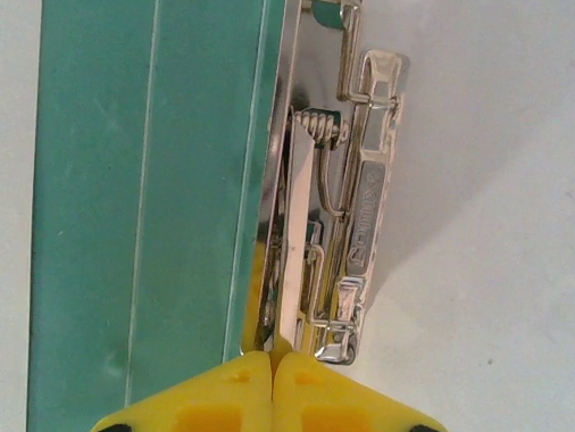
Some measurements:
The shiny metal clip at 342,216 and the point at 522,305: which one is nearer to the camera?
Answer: the shiny metal clip at 342,216
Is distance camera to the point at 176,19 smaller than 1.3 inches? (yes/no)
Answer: no
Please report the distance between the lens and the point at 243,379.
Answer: ~3.1 inches
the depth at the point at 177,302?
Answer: ~3.5 inches
